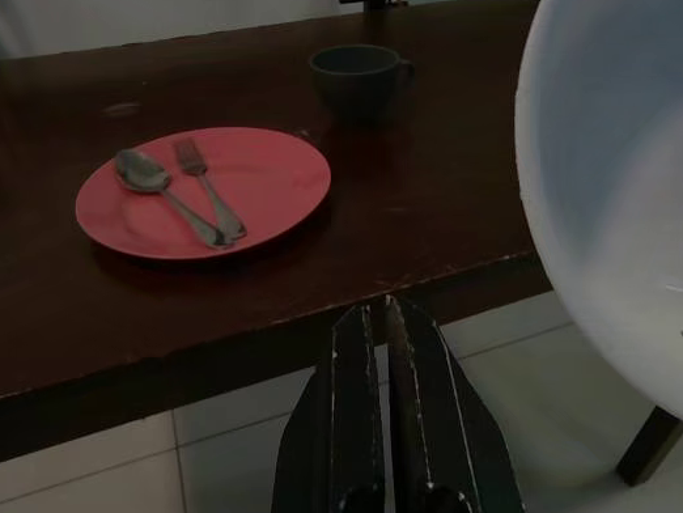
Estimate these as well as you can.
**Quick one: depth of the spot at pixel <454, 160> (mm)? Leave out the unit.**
477

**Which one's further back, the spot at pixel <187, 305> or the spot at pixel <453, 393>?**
spot at pixel <187, 305>

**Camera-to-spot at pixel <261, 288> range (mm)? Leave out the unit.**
345

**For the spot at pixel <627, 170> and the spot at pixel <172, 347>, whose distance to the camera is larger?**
spot at pixel <172, 347>

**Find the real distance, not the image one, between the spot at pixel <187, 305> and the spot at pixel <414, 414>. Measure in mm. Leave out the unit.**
282

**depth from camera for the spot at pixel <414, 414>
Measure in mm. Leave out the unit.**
75

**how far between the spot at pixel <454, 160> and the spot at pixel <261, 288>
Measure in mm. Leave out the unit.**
229

